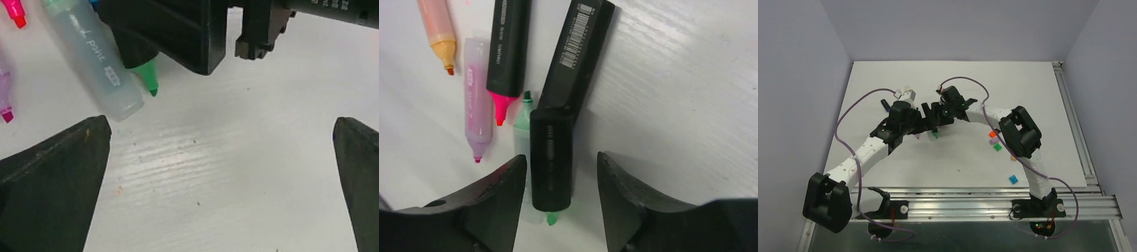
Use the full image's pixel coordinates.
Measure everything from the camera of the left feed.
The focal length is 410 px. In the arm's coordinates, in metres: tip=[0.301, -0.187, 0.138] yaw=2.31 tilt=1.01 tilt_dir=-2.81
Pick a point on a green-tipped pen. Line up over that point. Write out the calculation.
Green-tipped pen: pixel (137, 61)
Spot straight below the gripper: (123, 107)
Gap right in the image ≈ 0.006 m
Gap up in the image ≈ 0.028 m
Image right, in the arm's axes = (cos(yaw), sin(yaw)) = (cos(2.31), sin(2.31)) = (-0.674, 0.739)
Image up, in the arm's axes = (-sin(yaw), cos(yaw)) = (-0.739, -0.674)
Move = gap right * image right + gap up * image up = 0.006 * (-0.674, 0.739) + 0.028 * (-0.739, -0.674) = (-0.025, -0.014) m
Goal = tip + move = (0.301, -0.187) + (-0.025, -0.014) = (0.276, -0.201) m
Distance to move = sqrt((-0.025)^2 + (-0.014)^2) = 0.029 m
Lined up before moving (within 0.02 m)? 0.029 >= 0.02, so no
